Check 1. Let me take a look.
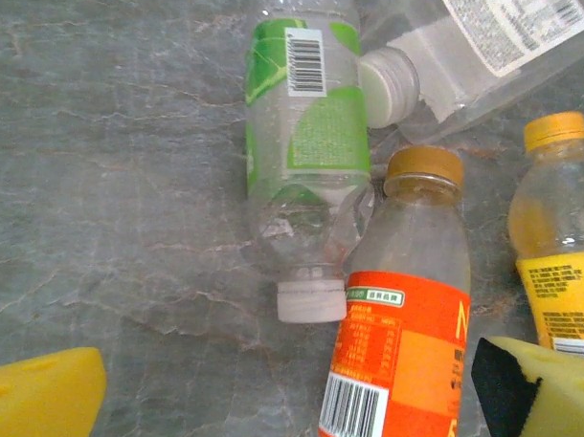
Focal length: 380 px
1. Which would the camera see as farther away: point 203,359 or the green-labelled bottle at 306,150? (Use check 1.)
The farther one is point 203,359.
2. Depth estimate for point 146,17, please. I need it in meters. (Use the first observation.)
0.214 m or so.
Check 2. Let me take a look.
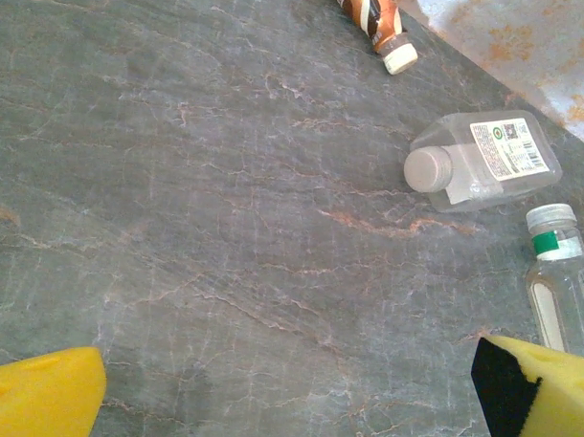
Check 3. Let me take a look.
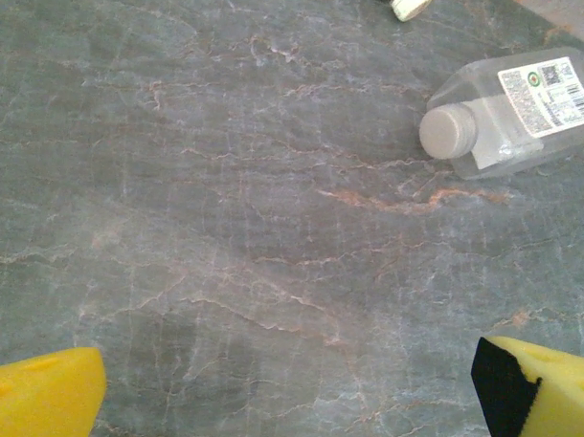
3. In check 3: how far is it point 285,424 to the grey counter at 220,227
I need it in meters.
Roughly 0.126 m in a straight line.
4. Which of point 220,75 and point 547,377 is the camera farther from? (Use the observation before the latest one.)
Probably point 220,75.
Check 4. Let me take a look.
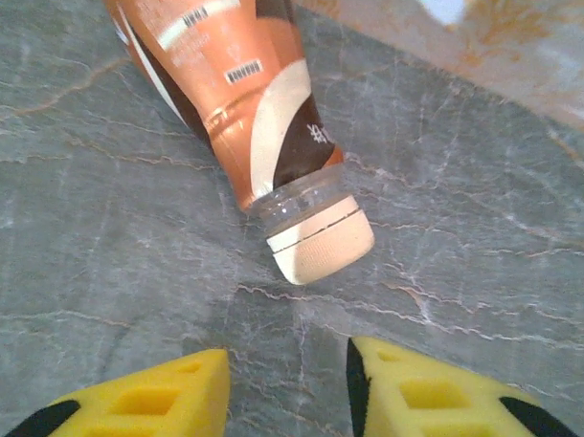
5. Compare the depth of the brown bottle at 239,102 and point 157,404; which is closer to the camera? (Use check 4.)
Closer: point 157,404
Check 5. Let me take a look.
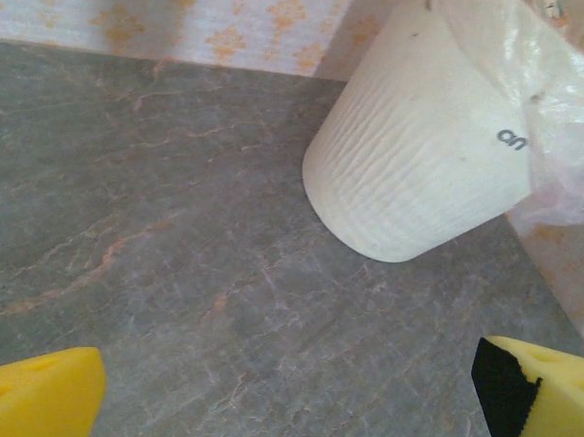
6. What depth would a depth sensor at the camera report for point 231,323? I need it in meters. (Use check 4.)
Roughly 0.131 m from the viewpoint.
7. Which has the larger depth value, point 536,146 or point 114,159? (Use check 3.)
Point 536,146.
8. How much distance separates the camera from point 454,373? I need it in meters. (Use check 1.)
Looks like 0.157 m.
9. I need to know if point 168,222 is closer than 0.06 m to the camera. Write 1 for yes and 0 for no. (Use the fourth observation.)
0
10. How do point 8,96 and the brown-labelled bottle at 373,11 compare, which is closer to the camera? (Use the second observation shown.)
Point 8,96 is the nearer one.
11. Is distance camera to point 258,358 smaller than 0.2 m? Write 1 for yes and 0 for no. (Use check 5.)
0
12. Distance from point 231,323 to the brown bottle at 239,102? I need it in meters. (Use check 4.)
Looks like 0.074 m.
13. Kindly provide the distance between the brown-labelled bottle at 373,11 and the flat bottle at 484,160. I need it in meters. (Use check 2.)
The distance is about 0.185 m.
